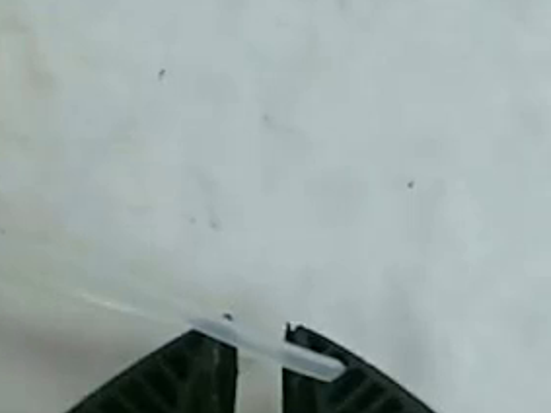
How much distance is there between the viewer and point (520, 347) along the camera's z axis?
0.167 metres

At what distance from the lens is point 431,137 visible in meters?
0.173

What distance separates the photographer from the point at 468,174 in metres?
0.173

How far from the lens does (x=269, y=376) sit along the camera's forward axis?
169 mm

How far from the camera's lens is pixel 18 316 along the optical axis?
0.567ft

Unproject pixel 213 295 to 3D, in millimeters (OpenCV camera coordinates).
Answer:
(-12, 17, 171)

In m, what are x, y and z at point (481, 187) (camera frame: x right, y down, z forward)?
(0.041, -0.004, 0.172)

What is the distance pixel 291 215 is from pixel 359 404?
0.059 m

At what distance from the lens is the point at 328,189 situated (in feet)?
0.565

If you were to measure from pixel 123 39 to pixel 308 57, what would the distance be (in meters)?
0.038

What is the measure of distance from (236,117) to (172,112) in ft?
0.043

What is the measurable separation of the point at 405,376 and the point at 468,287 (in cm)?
2.1

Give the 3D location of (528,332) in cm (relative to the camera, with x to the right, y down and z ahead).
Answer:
(4.9, 2.4, 16.8)

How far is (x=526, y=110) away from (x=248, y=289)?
66 mm

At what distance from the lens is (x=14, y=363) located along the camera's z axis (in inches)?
6.77

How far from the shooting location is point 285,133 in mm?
174

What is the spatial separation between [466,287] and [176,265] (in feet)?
0.187

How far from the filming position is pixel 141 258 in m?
0.174
